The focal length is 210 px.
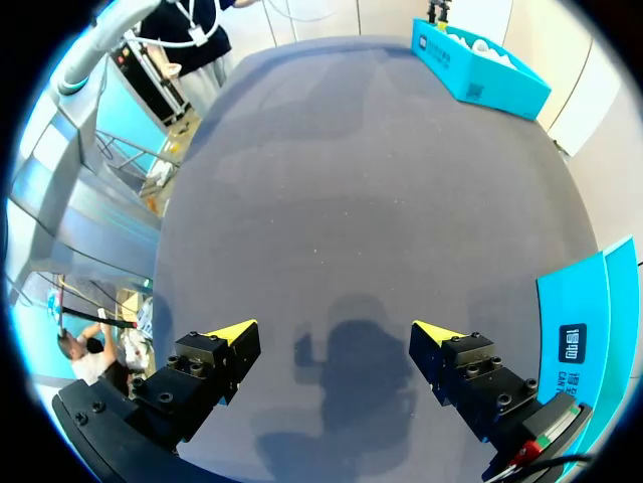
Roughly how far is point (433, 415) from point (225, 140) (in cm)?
58.9

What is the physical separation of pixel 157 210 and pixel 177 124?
1427 millimetres

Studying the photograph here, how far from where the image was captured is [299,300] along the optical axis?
247 millimetres

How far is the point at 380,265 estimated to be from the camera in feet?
0.821

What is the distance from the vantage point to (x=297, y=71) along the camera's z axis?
430 mm

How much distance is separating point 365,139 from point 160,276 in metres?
0.430

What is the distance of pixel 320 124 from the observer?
33.7 centimetres

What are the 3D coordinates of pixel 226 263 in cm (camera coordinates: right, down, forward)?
(-15.5, 2.2, 27.2)

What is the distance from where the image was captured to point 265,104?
15.19 inches

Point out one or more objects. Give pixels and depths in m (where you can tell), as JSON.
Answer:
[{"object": "shoebox", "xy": [481, 68]}, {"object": "teal box", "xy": [584, 323]}, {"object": "grey worktop", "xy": [352, 182], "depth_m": 0.290}]

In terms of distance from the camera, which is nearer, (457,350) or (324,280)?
(457,350)

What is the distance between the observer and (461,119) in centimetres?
32.0

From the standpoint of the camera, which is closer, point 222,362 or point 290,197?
point 222,362

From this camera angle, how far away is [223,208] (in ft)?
0.991

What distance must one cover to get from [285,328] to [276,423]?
138 millimetres

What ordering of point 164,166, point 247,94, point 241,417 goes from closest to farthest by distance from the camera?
point 241,417 < point 247,94 < point 164,166

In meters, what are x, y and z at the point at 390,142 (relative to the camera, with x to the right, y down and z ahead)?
(0.090, -0.172, 0.309)

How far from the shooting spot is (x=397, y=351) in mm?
216
